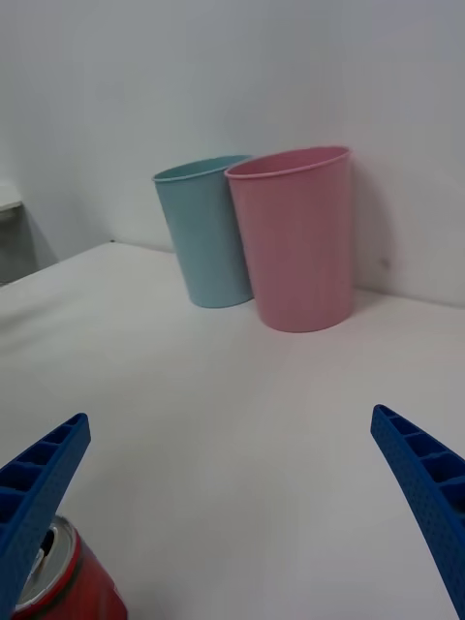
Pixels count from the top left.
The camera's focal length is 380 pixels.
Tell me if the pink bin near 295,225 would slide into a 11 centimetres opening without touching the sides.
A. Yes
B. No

B

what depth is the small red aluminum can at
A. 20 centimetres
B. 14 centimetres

A

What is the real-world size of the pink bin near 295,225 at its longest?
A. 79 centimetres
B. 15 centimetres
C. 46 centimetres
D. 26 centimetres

D

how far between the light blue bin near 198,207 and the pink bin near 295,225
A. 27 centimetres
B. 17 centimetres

B

